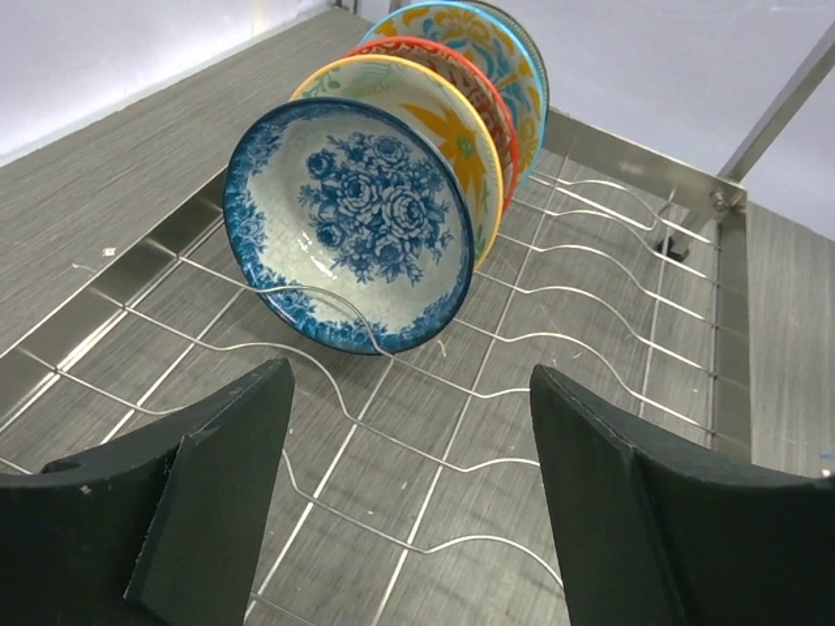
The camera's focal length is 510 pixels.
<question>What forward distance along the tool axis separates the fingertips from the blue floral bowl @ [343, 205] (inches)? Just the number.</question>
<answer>5.2</answer>
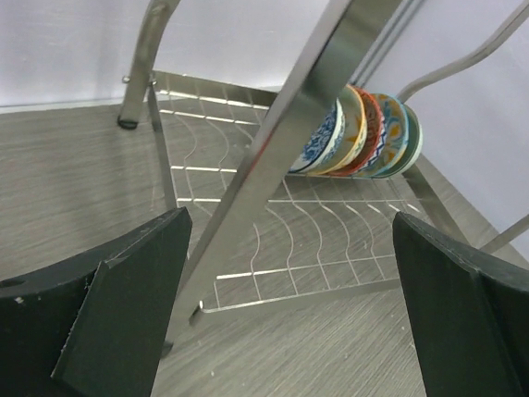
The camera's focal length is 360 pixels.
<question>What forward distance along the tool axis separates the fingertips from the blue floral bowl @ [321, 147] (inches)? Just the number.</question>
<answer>7.7</answer>
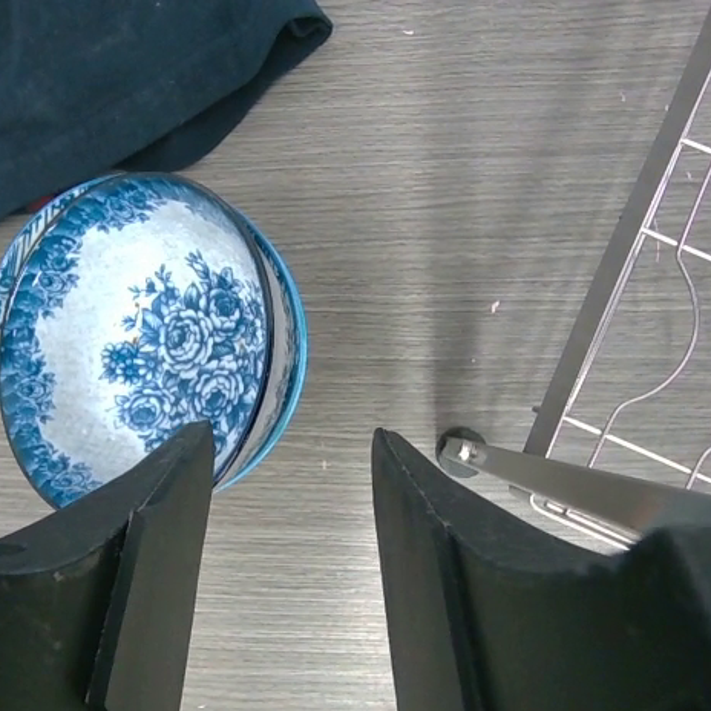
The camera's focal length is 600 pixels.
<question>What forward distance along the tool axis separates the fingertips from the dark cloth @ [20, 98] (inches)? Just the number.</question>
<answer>7.4</answer>
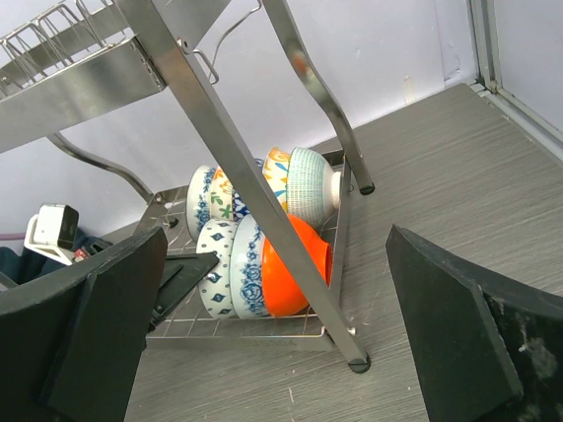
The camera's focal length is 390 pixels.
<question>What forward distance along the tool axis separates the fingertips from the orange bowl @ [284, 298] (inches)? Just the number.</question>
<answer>3.1</answer>
